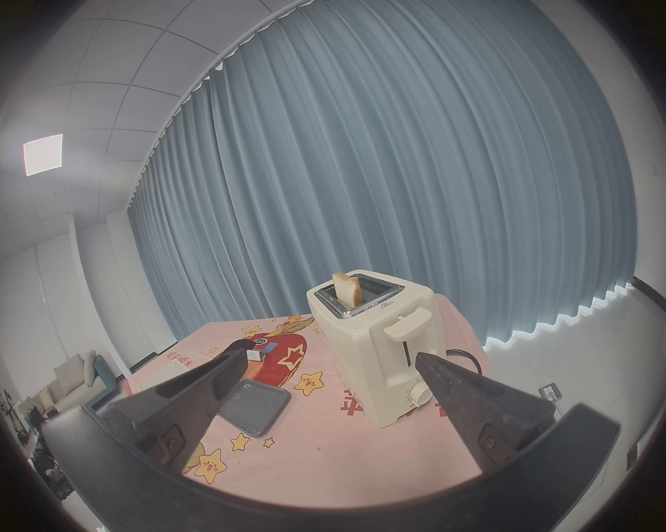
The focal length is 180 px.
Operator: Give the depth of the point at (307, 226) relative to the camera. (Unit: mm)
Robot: 1072mm
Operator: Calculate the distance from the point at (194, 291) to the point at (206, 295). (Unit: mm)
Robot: 276mm
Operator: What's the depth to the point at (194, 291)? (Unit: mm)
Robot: 1800mm
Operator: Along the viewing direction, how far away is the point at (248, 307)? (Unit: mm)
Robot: 1487mm
